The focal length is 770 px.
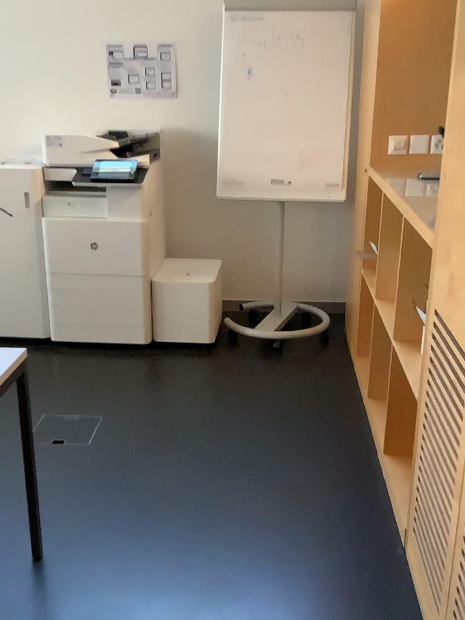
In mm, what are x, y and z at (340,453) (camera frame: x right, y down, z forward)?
(447, 596, 3192)

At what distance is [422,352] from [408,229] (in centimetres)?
68

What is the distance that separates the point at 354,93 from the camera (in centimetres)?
421

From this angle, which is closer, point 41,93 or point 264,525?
point 264,525

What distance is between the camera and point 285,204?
4.50m

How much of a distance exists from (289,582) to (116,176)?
2410 millimetres

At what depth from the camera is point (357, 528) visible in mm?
2658

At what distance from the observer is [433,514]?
215 cm

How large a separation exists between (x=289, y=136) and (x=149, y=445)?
1.96m

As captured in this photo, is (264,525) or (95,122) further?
(95,122)

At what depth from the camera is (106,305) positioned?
14.0 ft

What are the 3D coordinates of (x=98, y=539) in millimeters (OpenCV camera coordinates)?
(-451, 775, 2573)

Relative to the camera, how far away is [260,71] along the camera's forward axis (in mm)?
4219

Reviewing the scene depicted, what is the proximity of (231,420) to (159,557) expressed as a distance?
41.4 inches

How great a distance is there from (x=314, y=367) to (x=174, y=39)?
82.4 inches

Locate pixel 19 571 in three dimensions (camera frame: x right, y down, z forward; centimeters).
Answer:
(-67, 83, 240)

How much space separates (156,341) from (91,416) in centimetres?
98

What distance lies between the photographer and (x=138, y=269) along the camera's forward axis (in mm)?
4177

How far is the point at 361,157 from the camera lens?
4.15 meters

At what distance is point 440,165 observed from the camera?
216 cm
